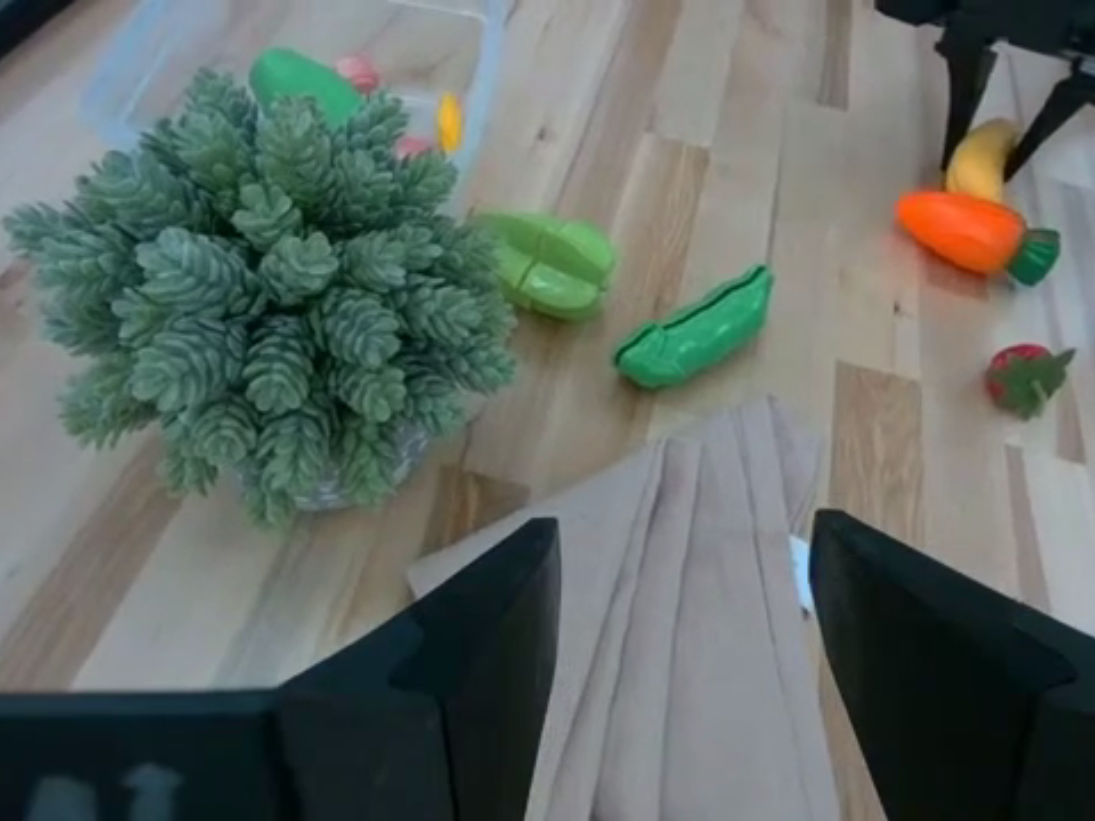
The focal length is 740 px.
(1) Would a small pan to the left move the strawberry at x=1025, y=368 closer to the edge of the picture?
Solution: Yes.
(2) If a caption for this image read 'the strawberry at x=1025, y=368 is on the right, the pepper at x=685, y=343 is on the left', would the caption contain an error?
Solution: No.
